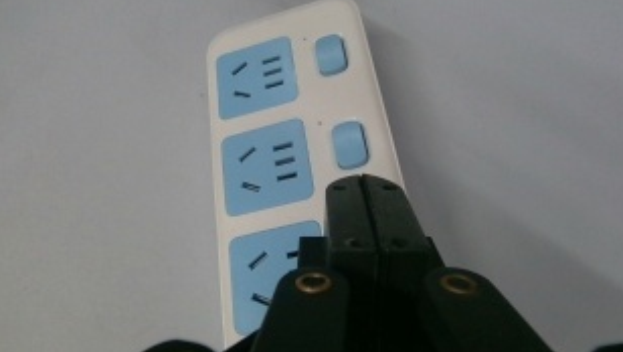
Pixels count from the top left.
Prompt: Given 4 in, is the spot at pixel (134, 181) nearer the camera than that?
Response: no

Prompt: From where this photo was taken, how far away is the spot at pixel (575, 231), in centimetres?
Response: 15.6 cm

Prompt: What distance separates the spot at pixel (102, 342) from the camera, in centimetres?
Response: 18.9 cm

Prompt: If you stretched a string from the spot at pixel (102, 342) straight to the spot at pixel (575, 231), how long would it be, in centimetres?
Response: 19.5 cm

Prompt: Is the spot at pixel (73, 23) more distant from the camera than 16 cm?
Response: yes

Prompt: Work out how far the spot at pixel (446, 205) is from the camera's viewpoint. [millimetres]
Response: 172 mm

